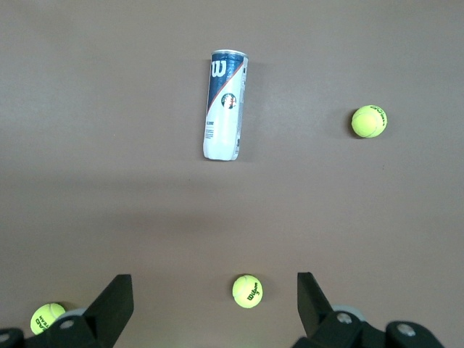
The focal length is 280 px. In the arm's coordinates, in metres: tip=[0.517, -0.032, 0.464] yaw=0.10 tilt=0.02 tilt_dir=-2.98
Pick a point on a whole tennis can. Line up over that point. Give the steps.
Whole tennis can: at (226, 106)
Going straight down, the gripper lands at: (230, 177)
Offset right in the picture ≈ -0.004 m
Offset up in the picture ≈ 0.147 m
Picture right, in the arm's axes = (cos(yaw), sin(yaw)) = (cos(0.10), sin(0.10)) = (0.995, 0.100)
Picture up, in the arm's axes = (-sin(yaw), cos(yaw)) = (-0.100, 0.995)
Move = offset right × picture right + offset up × picture up = -0.004 × (0.995, 0.100) + 0.147 × (-0.100, 0.995) = (-0.019, 0.146) m
Target = tip + move = (0.517, -0.032) + (-0.019, 0.146) = (0.498, 0.114) m
Length of the move = √((-0.019)² + 0.146²) = 0.147 m
Already lined up (within 0.02 m)? 0.147 ≥ 0.02, so no
